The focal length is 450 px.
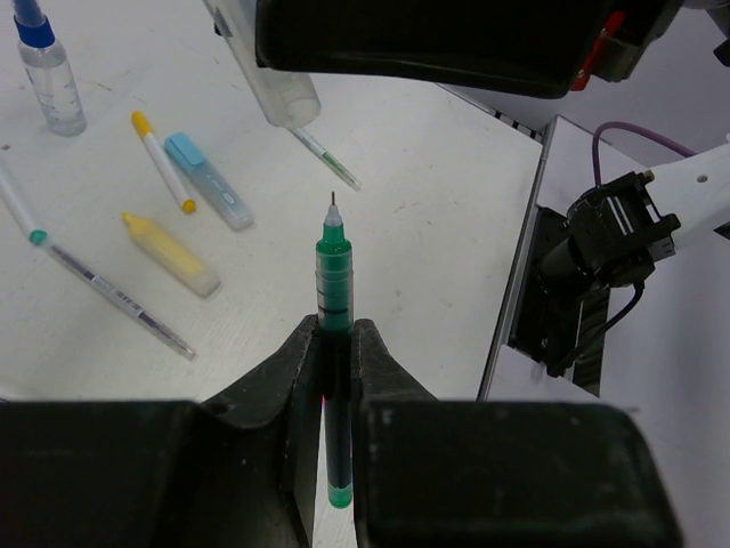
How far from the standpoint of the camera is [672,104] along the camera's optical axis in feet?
1.92

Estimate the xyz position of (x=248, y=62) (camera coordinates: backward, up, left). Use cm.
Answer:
(-8.9, 4.3, 2.2)

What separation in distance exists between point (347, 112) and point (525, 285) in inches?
11.38

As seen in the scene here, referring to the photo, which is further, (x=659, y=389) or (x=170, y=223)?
(x=659, y=389)

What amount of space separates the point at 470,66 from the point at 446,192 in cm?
43.0

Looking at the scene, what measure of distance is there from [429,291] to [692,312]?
368 millimetres

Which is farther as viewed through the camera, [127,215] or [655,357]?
[655,357]

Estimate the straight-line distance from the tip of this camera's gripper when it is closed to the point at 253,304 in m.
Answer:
0.26

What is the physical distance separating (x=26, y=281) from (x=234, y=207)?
0.574 ft

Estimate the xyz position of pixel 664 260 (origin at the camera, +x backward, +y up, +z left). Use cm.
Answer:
(-58.8, 2.3, -40.9)

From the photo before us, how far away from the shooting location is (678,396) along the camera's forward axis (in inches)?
19.41

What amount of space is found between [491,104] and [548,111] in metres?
0.08

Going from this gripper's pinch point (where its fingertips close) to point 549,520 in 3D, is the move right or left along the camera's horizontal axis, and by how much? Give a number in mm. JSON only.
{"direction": "right", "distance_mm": 18}

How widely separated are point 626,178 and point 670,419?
27.3 centimetres

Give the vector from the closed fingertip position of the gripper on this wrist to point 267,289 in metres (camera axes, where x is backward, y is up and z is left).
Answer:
(-0.255, 0.007, 0.075)

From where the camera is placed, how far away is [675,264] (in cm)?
59.3

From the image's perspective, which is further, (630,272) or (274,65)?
(630,272)

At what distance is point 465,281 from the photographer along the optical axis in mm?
475

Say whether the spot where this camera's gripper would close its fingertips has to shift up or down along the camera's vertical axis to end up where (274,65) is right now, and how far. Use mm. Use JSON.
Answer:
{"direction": "up", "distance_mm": 56}

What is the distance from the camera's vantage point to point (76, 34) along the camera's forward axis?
470 millimetres

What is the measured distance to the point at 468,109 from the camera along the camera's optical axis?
2.005 feet

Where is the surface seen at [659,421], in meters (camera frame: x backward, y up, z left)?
(-0.470, -0.152, -0.322)

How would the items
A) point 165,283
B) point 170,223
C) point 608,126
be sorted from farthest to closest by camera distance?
point 608,126 → point 170,223 → point 165,283

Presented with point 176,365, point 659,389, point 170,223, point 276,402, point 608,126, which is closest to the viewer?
point 276,402

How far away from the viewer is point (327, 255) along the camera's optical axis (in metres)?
0.12

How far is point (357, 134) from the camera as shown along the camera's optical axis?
20.68 inches

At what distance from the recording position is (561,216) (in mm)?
553
